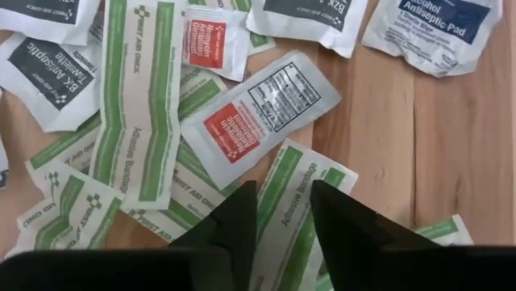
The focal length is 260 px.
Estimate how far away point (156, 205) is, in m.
0.092
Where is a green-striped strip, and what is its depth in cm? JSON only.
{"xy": [276, 187], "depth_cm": 9.5}
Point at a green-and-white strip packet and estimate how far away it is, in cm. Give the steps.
Location: (135, 152)
Edge pixels: (101, 99), (178, 106)
Span in pixels = √((178 - 101)² + (106 - 99)²) = 77 px
Actual span ≈ 2.7 cm
Distance from the camera = focal length × actual span / span in pixels = 260 × 2.7 / 77 = 9.1 cm
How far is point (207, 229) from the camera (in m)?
0.065
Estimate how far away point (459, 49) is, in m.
0.096
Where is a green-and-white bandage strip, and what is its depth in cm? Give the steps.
Location: (79, 142)
Edge pixels: (59, 137), (80, 170)
Span in pixels = √((80 - 59)² + (170 - 137)²) = 39 px
Actual span ≈ 1.4 cm
Distance from the camera = focal length × actual span / span in pixels = 260 × 1.4 / 39 = 9.3 cm
